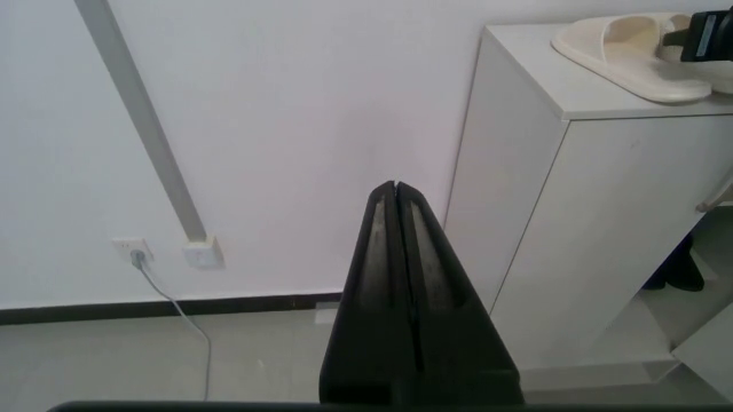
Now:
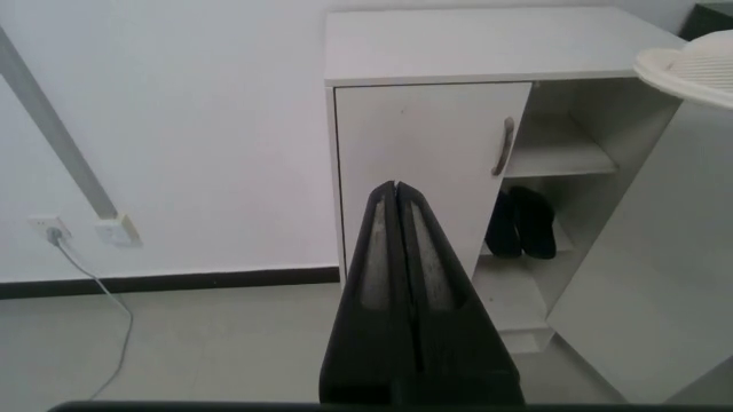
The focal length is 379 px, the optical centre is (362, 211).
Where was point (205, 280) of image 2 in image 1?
[285, 303]
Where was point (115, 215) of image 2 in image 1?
[204, 238]
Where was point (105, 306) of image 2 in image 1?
[179, 328]
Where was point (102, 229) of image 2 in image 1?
[191, 252]
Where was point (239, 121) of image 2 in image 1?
[359, 140]
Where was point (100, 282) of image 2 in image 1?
[176, 304]
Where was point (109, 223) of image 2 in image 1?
[199, 246]
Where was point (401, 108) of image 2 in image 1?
[634, 142]
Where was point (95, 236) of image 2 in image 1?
[179, 258]
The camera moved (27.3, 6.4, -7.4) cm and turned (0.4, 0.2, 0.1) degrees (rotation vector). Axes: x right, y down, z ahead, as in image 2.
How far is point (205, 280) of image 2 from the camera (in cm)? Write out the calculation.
Match in image 1: (285, 303)
Lens distortion: small
Corrected for the turn = (285, 303) rotated by (-0.4, -0.2, -0.1) degrees = (284, 306)
Shift in x = 284 − 205 = 79 px
Pixels from centre = 284 − 362 = -78 px
Depth = (focal length × move right − pixels from centre × move ahead) ÷ shift = (379 × 27.3 − (-78) × (-7.4)) ÷ 79 = (10346.7 − 577.2) ÷ 79 = 9769.5 ÷ 79 = 123.7 cm
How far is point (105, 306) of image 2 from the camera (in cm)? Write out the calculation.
Match in image 1: (179, 328)
Lens distortion: small
Corrected for the turn = (179, 328) rotated by (-0.4, -0.2, -0.1) degrees = (177, 331)
Shift in x = 177 − 105 = 72 px
Pixels from centre = 177 − 362 = -185 px
Depth = (focal length × move right − pixels from centre × move ahead) ÷ shift = (379 × 27.3 − (-185) × (-7.4)) ÷ 72 = (10346.7 − 1369) ÷ 72 = 8977.7 ÷ 72 = 124.7 cm
